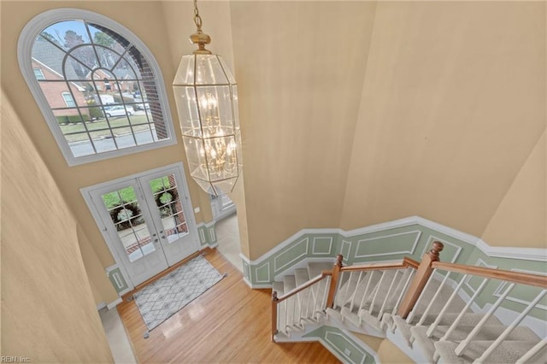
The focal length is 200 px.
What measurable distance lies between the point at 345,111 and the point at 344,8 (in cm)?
108

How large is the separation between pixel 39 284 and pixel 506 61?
342cm

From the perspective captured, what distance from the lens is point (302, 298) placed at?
327 centimetres

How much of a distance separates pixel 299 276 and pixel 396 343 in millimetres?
1910

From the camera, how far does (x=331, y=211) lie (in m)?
3.44

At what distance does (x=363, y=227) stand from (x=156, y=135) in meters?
3.89

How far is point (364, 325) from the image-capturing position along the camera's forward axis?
7.31ft

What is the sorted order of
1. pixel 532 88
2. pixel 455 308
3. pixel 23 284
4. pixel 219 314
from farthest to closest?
1. pixel 219 314
2. pixel 455 308
3. pixel 532 88
4. pixel 23 284

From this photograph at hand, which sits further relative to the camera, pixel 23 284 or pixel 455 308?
pixel 455 308

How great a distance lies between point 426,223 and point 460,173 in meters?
0.75

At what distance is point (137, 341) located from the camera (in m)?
3.18

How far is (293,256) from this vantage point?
3787 millimetres

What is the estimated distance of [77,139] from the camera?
2.87 m

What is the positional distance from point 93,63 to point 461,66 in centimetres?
445

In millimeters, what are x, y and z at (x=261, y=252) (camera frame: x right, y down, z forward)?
(-221, 1256, 3561)

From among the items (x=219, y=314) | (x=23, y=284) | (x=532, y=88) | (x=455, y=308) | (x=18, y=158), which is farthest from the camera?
(x=219, y=314)

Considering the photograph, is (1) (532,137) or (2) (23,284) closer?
(2) (23,284)

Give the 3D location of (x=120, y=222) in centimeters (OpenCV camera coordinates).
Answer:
(-269, 72, 353)

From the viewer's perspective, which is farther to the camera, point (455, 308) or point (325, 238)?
point (325, 238)

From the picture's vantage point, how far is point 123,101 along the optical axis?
10.3 ft

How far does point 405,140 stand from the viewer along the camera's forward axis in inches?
95.7

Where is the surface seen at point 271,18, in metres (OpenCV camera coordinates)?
(-0.02, -1.71, 2.09)

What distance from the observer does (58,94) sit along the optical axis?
2.63m
